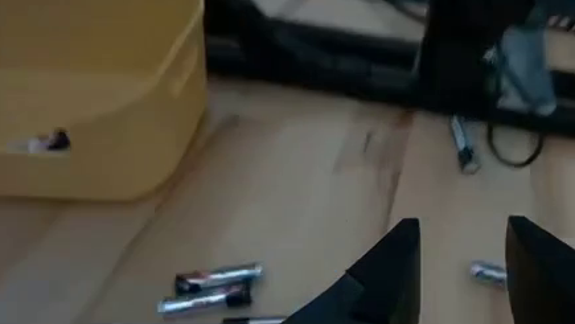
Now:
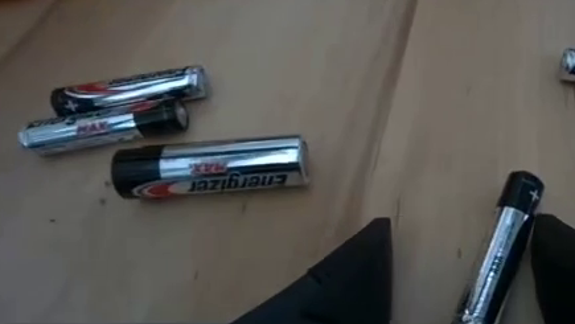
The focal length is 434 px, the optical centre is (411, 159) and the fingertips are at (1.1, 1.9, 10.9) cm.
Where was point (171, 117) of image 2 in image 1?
[247, 296]
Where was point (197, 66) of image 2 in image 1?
[260, 262]
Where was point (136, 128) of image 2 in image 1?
[226, 303]
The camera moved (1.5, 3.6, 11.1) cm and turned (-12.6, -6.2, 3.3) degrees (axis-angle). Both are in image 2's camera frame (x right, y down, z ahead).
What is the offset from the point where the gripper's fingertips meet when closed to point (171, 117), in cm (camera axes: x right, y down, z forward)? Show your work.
In image 1: (247, 296)
Lens distortion: small
With the camera's turn undone = (247, 296) rotated by (12.6, 6.2, -3.3) degrees = (310, 201)
Shift in x = 310 - 171 = 139 px
Pixels from centre = 310 - 411 = -101 px
Depth = (focal length * move right - pixels from centre * move ahead) / shift = (434 * 1.5 - (-101) * 11.1) / 139 = (651 - (-1121.1)) / 139 = 1772.1 / 139 = 12.7 cm
Right of the camera = (x - centre x) * depth / focal length = (171 - 411) * 12.7 / 434 = -7.0 cm
Down from the camera = (y - centre y) * depth / focal length = (117 - 159) * 12.7 / 434 = -1.2 cm
Offset = (right, down, depth) - fingertips = (-7.0, -1.2, 12.7) - (1.1, 1.9, 10.9) = (-8.1, -3.1, 1.8) cm
Between the fingers? no
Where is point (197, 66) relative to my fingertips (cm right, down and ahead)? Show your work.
In image 1: (260, 262)
Lens distortion: small
With the camera's turn undone = (260, 262) rotated by (12.6, 6.2, -3.3) degrees = (318, 170)
Shift in x = 318 - 197 = 121 px
Pixels from centre = 318 - 411 = -93 px
Depth = (focal length * move right - pixels from centre * move ahead) / shift = (434 * 1.5 - (-93) * 11.1) / 121 = (651 - (-1032.3)) / 121 = 1683.3 / 121 = 13.9 cm
Right of the camera = (x - centre x) * depth / focal length = (197 - 411) * 13.9 / 434 = -6.9 cm
Down from the camera = (y - centre y) * depth / focal length = (66 - 159) * 13.9 / 434 = -3.0 cm
Offset = (right, down, depth) - fingertips = (-6.9, -3.0, 13.9) - (1.1, 1.9, 10.9) = (-8.0, -4.9, 3.0) cm
Between the fingers? no
